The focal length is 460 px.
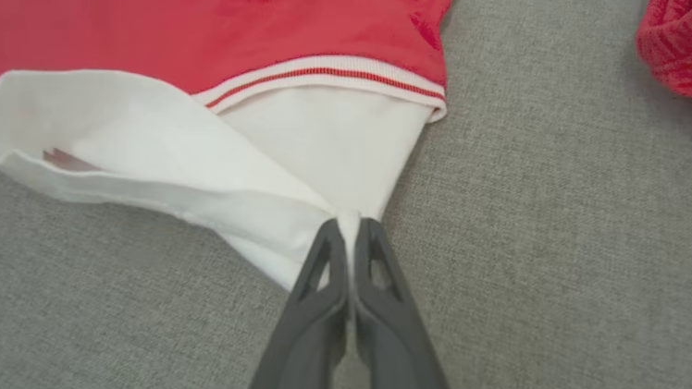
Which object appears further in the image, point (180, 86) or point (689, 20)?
point (180, 86)

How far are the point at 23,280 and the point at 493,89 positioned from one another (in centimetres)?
17.9

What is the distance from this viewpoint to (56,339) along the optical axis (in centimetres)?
14.5

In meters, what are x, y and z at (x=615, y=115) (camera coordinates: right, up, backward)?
(0.095, 0.028, -0.154)

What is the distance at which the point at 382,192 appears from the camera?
14.2 cm

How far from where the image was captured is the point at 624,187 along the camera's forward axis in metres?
0.139

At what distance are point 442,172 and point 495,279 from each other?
4.0 centimetres

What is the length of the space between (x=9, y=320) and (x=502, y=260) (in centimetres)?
16.0

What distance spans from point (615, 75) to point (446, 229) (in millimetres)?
93

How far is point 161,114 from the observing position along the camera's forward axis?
0.149 metres

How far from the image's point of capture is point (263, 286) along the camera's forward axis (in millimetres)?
141

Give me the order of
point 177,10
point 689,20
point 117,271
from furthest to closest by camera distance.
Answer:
point 177,10, point 117,271, point 689,20

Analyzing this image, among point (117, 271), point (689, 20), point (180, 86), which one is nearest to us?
point (689, 20)

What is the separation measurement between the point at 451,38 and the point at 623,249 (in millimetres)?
108

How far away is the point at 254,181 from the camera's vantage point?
134mm

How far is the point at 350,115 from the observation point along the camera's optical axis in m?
0.154

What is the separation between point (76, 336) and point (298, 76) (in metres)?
0.111

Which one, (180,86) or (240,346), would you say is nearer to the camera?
(240,346)

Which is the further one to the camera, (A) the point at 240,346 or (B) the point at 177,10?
(B) the point at 177,10

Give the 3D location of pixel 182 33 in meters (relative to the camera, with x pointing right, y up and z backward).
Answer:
(-0.072, 0.072, -0.202)

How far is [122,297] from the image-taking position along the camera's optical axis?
14.8 cm

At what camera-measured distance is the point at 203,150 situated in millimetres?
142

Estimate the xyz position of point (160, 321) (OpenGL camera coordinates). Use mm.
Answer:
(-56, -39, -142)
